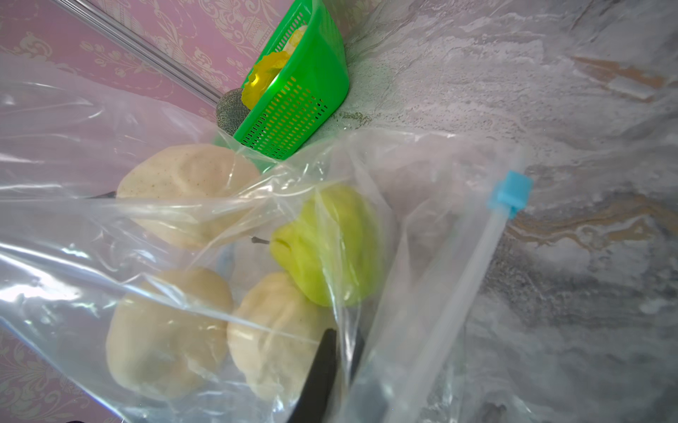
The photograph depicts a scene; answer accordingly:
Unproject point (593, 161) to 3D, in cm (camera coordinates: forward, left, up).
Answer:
(12.1, -13.0, 2.2)

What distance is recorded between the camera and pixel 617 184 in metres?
0.112

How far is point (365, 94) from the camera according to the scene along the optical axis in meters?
0.319

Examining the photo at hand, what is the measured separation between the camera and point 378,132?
0.262 metres

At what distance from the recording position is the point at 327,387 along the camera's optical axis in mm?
68

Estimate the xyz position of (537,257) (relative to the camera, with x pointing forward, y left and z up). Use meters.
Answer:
(0.123, -0.103, -0.024)

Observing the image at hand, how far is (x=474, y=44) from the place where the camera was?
210 mm

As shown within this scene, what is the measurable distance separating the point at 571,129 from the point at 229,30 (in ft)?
2.245

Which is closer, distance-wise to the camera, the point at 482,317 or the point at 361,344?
the point at 361,344

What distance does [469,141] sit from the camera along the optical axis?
17.5cm

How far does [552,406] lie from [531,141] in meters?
0.128

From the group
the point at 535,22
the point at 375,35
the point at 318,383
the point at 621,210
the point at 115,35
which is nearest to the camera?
the point at 318,383

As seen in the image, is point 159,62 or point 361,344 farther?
point 159,62

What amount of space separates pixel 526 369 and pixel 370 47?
0.389 meters

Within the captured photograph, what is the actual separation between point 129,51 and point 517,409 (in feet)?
3.274

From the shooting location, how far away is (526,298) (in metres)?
0.120

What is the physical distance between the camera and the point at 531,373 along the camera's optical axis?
10.9cm

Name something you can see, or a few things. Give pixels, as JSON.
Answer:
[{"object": "green pear", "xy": [331, 249]}]
